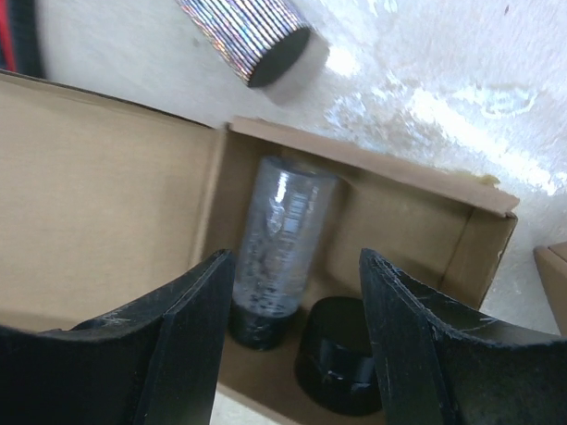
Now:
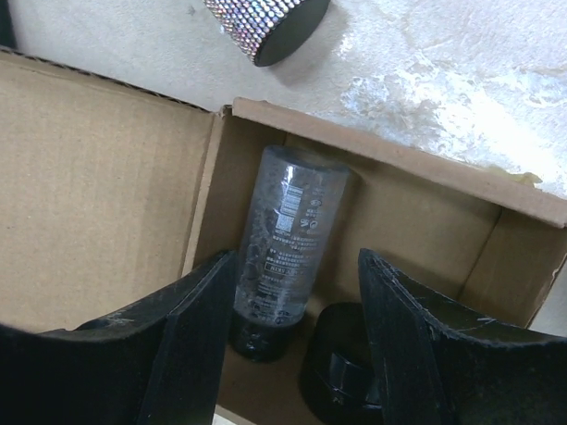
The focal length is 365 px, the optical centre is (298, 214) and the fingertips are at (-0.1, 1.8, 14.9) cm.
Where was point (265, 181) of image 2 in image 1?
[262, 187]
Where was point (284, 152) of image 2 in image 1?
[276, 161]
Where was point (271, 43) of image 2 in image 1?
[261, 70]
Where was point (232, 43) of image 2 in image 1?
[229, 69]
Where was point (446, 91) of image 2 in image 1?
[414, 105]
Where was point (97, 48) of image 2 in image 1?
[114, 75]
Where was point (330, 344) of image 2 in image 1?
[322, 332]
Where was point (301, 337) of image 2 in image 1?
[296, 326]
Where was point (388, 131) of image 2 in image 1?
[366, 142]
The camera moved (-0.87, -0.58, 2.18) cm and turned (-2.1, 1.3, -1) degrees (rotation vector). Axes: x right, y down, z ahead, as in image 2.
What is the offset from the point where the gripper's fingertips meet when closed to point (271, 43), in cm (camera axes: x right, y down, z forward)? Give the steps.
Match in image 1: (261, 70)
Lens distortion: small
With the camera's turn undone = (261, 70) rotated by (2.1, -1.3, 1) degrees = (255, 53)
Parallax in x = 255 − 271 = -16 px
Pixels from centre = 255 − 298 = -43 px
Depth = (focal length × move right − pixels from centre × move ahead) / parallax = (365 × (-0.87) − (-43) × 2.18) / (-16) = (-317.55 − (-93.74)) / (-16) = -223.81 / (-16) = 14.0 cm
Right of the camera = (x − centre x) × depth / focal length = (271 − 298) × 14.0 / 365 = -1.0 cm
Down from the camera = (y − centre y) × depth / focal length = (43 − 214) × 14.0 / 365 = -6.6 cm
From the fingertips = (right, down, depth) − fingertips = (-1.0, -6.6, 14.0) − (-0.1, 1.8, 14.9) = (-0.9, -8.4, -0.9) cm
If I closed now, would that point be between the fingertips? no
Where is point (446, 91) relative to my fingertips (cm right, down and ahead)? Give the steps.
Match in image 1: (414, 105)
Lens distortion: small
With the camera's turn undone = (414, 105) rotated by (2.1, -1.3, 1) degrees = (408, 93)
Parallax in x = 408 − 446 = -38 px
Pixels from centre = 408 − 298 = 110 px
Depth = (focal length × move right − pixels from centre × move ahead) / parallax = (365 × (-0.87) − 110 × 2.18) / (-38) = (-317.55 − 239.8) / (-38) = -557.35 / (-38) = 14.7 cm
Right of the camera = (x − centre x) × depth / focal length = (446 − 298) × 14.7 / 365 = 6.0 cm
Down from the camera = (y − centre y) × depth / focal length = (91 − 214) × 14.7 / 365 = -5.0 cm
From the fingertips = (right, down, depth) − fingertips = (6.0, -5.0, 14.7) − (-0.1, 1.8, 14.9) = (6.1, -6.8, -0.2) cm
If I closed now, would that point be between the fingertips? no
